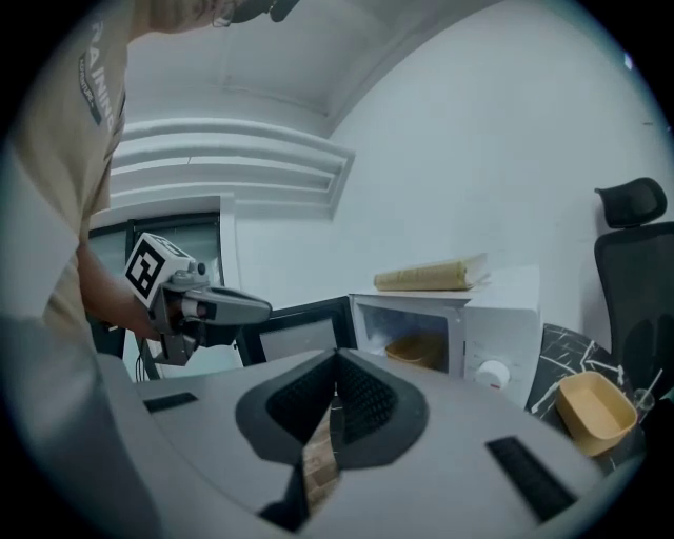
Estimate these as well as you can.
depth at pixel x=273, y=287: 119.9 centimeters
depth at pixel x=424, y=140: 67.7 centimeters
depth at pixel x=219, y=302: 15.2 centimeters
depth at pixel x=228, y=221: 104.0 centimeters
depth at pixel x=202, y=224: 116.5 centimeters
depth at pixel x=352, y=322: 46.1 centimeters
